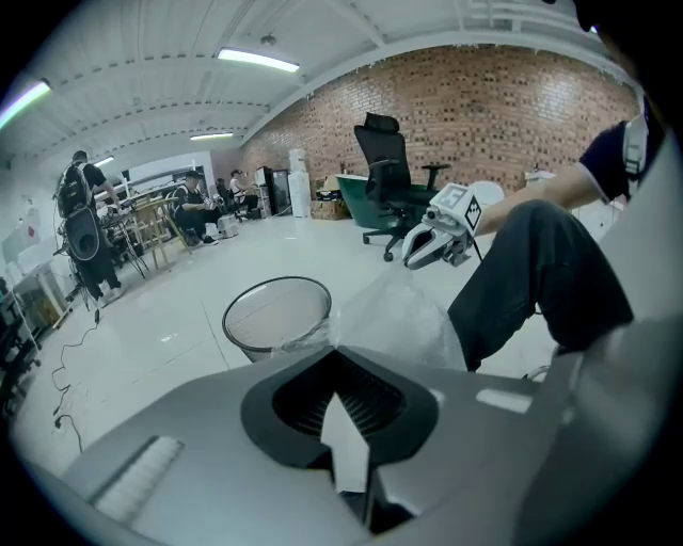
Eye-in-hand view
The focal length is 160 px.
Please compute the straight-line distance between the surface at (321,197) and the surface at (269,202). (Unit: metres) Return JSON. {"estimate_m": 1.92}
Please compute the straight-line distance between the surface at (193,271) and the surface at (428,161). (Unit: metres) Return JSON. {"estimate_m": 2.85}
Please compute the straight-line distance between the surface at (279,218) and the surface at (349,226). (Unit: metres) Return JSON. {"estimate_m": 1.93}
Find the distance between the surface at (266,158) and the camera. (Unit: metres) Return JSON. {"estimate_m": 3.66}
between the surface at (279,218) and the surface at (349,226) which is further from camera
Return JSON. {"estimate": "surface at (279,218)"}
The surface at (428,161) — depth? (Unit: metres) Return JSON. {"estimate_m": 1.64}
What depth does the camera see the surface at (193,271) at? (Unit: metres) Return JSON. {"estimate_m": 1.18}
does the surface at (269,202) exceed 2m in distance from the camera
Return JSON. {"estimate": true}
